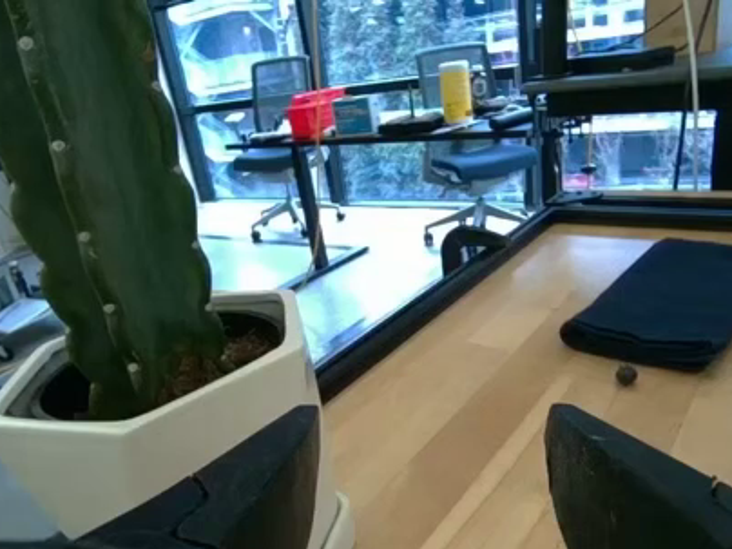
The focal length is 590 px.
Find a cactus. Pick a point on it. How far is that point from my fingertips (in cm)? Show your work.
Where the fingertips would meet: at (438, 433), depth: about 11.0 cm
Cactus: at (58, 60), depth: about 19.4 cm
Ahead = object depth - fingertip depth = 19.4 - 11.0 = 8.4 cm
Right of the fingertips: about -11.8 cm
Down from the fingertips: about -10.9 cm
Distance = sqrt(ahead^2 + right^2 + down^2) = sqrt(8.4^2 + (-11.8)^2 + (-10.9)^2) = 18.1 cm
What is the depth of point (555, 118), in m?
1.123
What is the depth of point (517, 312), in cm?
56.0
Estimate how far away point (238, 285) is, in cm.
297.5
